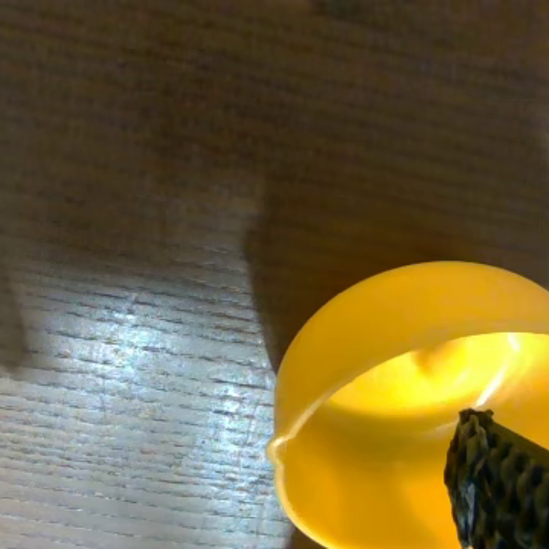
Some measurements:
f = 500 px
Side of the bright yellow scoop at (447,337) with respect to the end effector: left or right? My answer: right.
